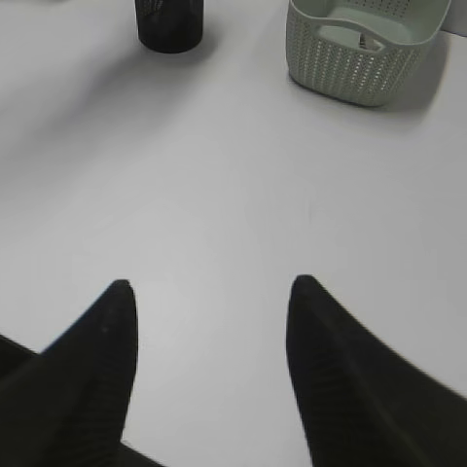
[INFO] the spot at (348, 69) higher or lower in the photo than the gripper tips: higher
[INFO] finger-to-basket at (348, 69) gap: 16 in
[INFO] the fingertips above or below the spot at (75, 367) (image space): above
